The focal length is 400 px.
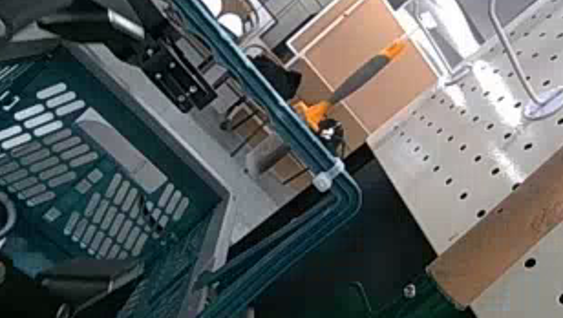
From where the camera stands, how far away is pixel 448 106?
0.416m

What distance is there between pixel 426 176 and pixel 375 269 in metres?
0.133

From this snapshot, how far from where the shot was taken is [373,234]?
475mm

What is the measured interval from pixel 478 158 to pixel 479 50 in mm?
222

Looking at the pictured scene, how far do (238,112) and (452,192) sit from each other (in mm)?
3187

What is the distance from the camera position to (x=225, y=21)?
9.773 ft

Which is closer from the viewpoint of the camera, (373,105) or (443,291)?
(443,291)

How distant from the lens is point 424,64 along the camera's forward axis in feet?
11.174

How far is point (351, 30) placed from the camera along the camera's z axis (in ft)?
10.828

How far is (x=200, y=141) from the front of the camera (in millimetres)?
2826

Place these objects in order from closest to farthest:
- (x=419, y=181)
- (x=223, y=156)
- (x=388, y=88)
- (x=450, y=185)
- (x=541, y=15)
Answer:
1. (x=450, y=185)
2. (x=419, y=181)
3. (x=541, y=15)
4. (x=223, y=156)
5. (x=388, y=88)

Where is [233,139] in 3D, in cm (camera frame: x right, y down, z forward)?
(-40.0, -16.4, 341.0)

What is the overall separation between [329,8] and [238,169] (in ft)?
5.027

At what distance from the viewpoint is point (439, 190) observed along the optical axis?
1.044 ft

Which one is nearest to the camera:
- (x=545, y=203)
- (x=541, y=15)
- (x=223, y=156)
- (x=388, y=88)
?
(x=545, y=203)

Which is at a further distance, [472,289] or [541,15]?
[541,15]

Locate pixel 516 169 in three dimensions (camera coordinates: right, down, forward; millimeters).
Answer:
(166, 7, 266)

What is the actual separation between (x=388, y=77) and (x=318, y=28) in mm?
748

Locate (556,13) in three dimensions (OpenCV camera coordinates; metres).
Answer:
(0.295, -0.156, 0.393)

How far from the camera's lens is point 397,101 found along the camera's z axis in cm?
348.7

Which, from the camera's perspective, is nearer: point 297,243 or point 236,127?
point 297,243

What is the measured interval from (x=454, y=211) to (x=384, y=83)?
3.333 metres

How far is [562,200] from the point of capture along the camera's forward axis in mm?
124
